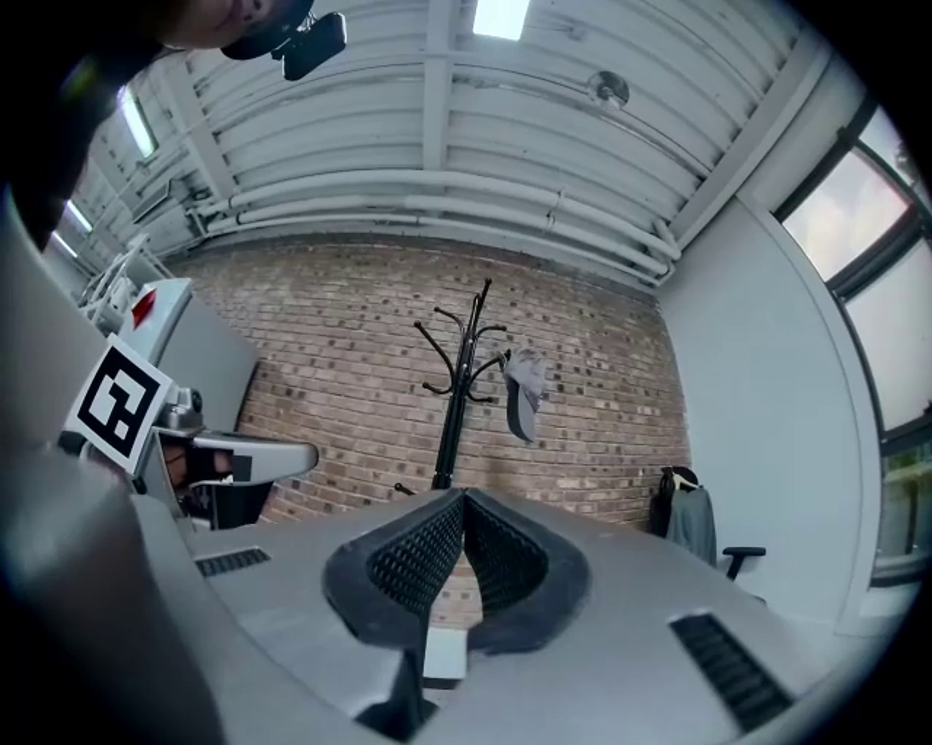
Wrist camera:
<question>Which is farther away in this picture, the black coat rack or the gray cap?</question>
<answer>The black coat rack.</answer>
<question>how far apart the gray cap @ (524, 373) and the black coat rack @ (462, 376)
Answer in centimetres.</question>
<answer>Approximately 22.2 centimetres.</answer>
